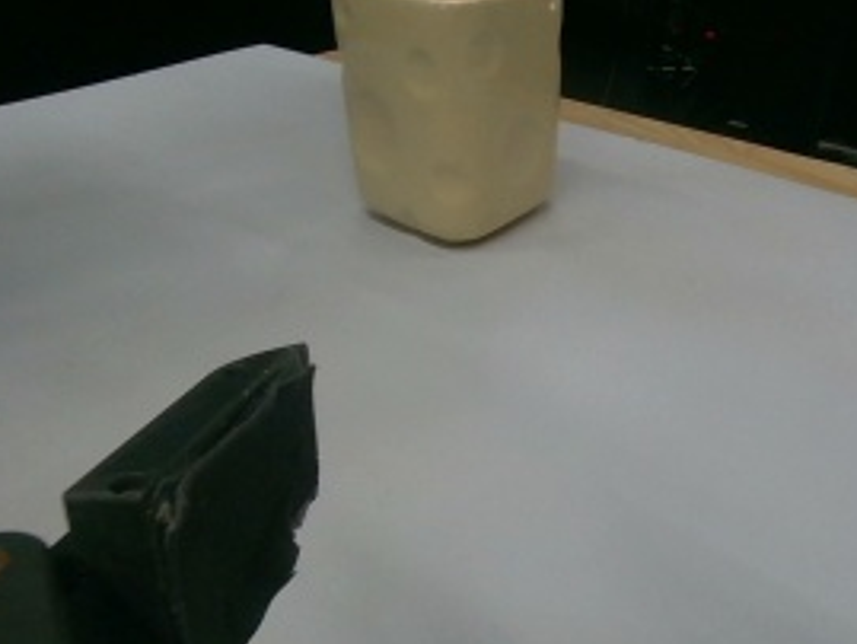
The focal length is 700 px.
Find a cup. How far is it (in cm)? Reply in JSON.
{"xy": [450, 100], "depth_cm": 28.8}
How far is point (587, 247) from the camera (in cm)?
33.7
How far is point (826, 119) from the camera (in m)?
1.604
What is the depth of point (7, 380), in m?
0.252
